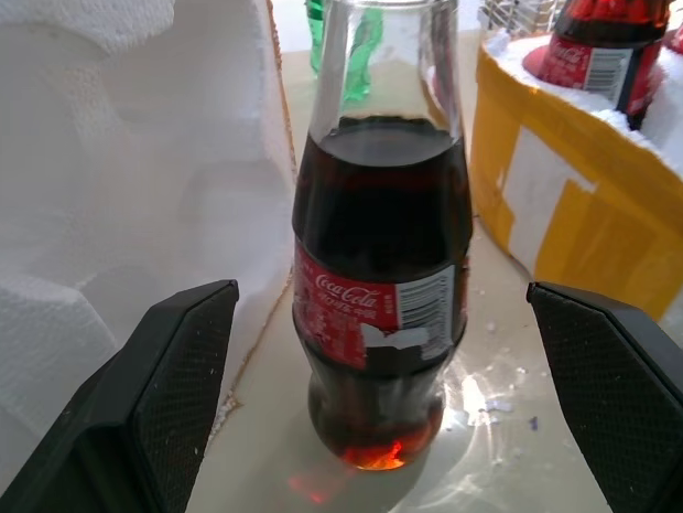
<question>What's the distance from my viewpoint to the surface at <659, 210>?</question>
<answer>16 centimetres.</answer>
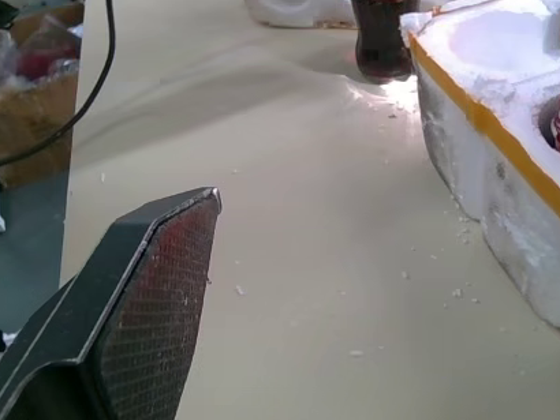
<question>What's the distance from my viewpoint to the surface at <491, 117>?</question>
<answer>24 centimetres.</answer>
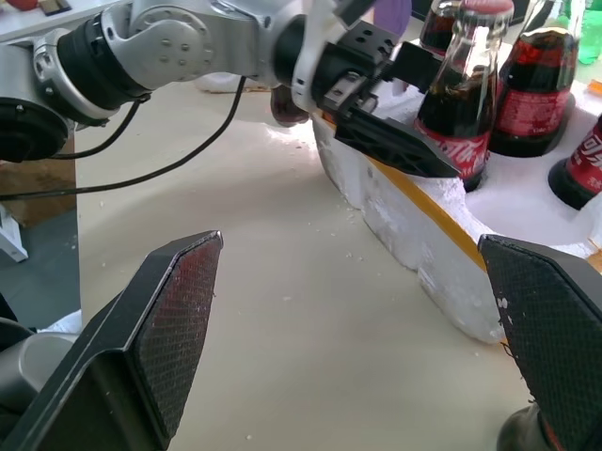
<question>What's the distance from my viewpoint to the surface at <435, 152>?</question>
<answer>22 centimetres.</answer>
